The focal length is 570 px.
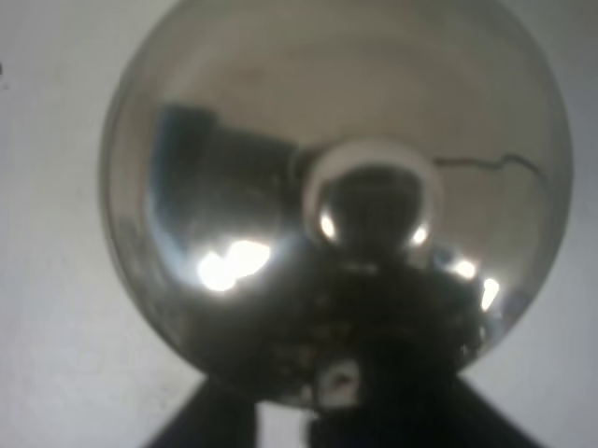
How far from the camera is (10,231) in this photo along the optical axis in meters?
0.184

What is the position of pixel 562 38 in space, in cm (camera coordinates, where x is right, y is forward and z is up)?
(8.8, 19.5, 6.3)

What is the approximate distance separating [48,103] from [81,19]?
0.028 metres

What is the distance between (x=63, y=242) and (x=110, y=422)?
64 mm

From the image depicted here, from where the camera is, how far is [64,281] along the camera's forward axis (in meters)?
0.188

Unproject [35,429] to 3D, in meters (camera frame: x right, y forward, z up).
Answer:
(-0.090, 0.195, -0.069)

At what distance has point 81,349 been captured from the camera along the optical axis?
19.2 centimetres

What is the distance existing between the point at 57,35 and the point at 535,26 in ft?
0.509

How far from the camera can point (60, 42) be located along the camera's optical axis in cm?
17.8

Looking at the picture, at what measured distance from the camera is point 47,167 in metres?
0.182

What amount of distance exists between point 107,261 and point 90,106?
0.050m

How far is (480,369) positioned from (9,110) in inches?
7.19

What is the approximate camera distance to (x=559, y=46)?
0.195 m

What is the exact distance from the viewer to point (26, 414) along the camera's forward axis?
193mm

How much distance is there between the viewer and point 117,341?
0.193 metres

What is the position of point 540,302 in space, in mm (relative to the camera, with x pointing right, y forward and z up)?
(87, 209, -28)

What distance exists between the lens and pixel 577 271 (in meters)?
0.208
